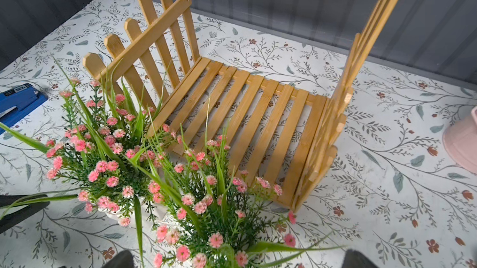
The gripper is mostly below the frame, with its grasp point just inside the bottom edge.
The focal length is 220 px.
> How far does the arm still need to advance before the fingertips are even with the pink plant located at column 198, row 261?
a. 1.7 inches
b. 2.9 inches
a.
> From the wrist camera, does the pink plant located at column 198, row 261 show up left or right of the gripper?
a. left
b. right
a.
